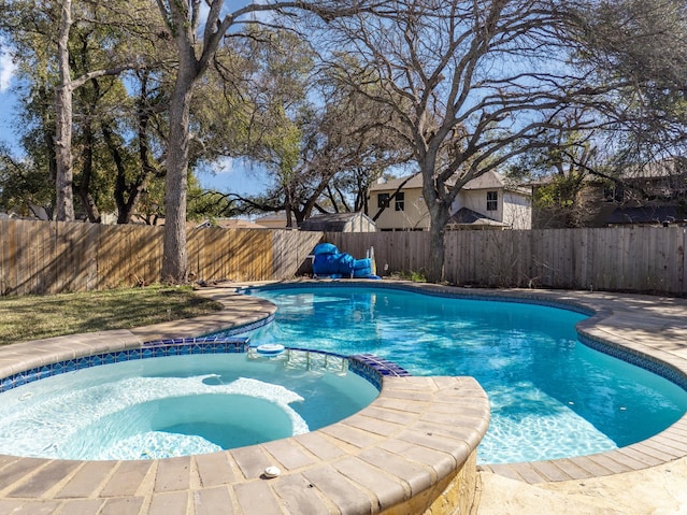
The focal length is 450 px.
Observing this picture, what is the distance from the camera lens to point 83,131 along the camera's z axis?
54.9 ft

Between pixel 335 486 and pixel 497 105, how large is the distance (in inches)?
521

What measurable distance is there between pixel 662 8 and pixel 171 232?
1068 centimetres

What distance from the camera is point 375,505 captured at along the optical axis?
1.65 meters

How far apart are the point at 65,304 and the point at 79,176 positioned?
492 inches

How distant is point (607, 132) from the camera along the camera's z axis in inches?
416

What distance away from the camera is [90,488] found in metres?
1.80

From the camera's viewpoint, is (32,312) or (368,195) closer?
(32,312)

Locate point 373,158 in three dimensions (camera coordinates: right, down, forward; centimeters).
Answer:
(145, -475, 2155)

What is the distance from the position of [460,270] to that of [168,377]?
1055 cm

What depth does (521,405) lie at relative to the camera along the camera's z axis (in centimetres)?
447

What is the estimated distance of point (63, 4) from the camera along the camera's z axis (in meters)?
12.4

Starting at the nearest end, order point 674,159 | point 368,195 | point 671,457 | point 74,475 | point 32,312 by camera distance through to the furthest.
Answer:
point 74,475 < point 671,457 < point 32,312 < point 674,159 < point 368,195

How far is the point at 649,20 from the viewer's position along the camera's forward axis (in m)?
7.73

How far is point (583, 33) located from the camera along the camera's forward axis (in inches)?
342

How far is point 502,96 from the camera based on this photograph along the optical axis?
453 inches

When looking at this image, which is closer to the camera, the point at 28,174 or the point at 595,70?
the point at 595,70

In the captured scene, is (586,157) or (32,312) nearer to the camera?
(32,312)

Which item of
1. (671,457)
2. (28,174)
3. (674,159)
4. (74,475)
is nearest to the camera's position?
(74,475)

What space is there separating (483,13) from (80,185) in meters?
16.3

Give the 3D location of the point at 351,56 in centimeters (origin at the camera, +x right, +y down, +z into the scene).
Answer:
(21, -566, 1262)

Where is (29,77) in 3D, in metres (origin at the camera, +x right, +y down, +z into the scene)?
(-10.89, -6.23, 15.56)

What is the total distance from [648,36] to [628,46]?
0.34 metres
